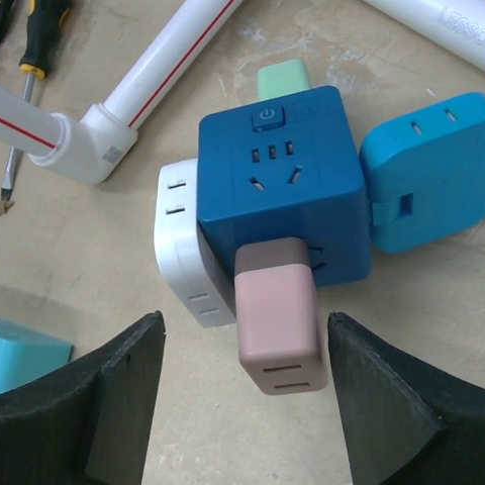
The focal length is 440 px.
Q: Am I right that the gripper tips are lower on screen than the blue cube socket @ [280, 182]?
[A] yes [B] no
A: [A] yes
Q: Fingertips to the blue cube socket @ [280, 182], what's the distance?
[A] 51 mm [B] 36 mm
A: [A] 51 mm
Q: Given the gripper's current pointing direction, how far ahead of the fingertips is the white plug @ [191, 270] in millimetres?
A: 18 mm
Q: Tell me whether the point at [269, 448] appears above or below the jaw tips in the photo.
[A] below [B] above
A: [A] below
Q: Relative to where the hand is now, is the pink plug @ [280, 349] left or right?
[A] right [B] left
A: [A] right
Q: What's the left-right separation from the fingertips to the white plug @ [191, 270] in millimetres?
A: left: 19 mm
